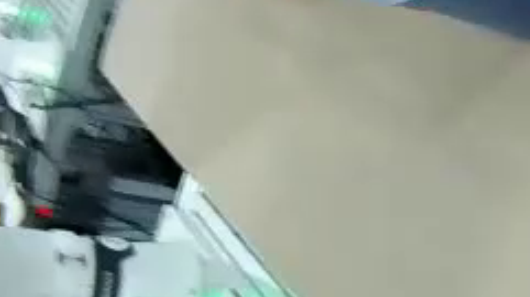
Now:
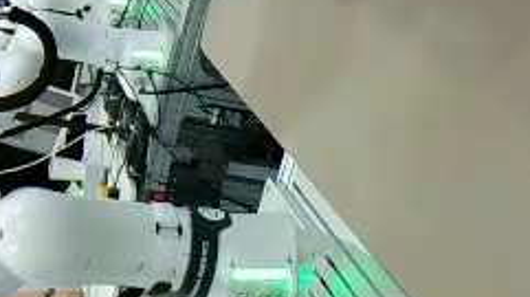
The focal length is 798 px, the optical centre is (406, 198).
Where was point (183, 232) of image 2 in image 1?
[87, 263]
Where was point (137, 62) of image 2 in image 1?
[27, 75]
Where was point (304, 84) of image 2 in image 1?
[220, 121]
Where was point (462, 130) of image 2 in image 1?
[398, 186]
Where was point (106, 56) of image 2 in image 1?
out of view
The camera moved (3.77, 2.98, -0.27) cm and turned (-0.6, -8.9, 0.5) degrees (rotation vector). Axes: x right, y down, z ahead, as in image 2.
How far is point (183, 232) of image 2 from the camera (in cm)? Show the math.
In image 1: (87, 263)
Lens distortion: too large to triangulate
Depth by eye ≈ 101.6 cm
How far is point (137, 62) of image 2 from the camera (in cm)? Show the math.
In image 1: (27, 75)
Lens distortion: too large to triangulate
Depth by eye ≈ 224.8 cm
